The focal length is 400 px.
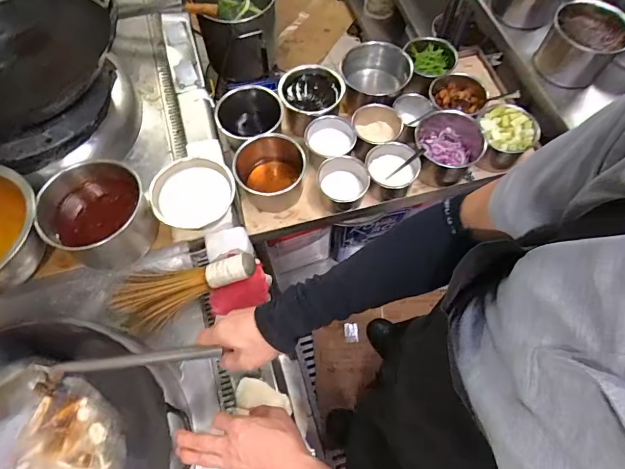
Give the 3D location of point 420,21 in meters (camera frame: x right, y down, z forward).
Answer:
(0.440, -0.864, 1.638)

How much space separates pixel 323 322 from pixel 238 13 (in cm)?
146.3

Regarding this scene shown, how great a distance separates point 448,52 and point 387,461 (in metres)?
0.942

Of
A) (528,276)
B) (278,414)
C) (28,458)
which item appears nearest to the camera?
(528,276)

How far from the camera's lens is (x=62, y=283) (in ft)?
2.864

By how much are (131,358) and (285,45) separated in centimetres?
187.1

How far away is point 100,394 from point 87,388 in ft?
0.079

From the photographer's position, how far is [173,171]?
83.2cm

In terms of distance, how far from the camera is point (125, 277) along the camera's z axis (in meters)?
0.824

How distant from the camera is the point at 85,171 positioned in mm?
785

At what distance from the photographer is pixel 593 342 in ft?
0.810

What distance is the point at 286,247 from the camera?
1.407 metres

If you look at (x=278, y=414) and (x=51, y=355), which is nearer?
(x=278, y=414)

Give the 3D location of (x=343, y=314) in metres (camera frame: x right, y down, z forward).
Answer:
(0.041, 0.105, 0.530)

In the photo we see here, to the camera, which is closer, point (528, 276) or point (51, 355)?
point (528, 276)

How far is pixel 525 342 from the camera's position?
11.78 inches

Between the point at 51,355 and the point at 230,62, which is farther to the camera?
the point at 230,62

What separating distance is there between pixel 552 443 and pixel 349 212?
705 millimetres

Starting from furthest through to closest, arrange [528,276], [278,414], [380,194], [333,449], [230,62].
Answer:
1. [230,62]
2. [333,449]
3. [380,194]
4. [278,414]
5. [528,276]

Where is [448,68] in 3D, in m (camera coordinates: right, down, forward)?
(0.342, -0.418, 1.012)

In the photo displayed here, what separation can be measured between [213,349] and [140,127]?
0.739 m

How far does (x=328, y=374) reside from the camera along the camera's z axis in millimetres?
1467

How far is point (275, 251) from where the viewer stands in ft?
4.610
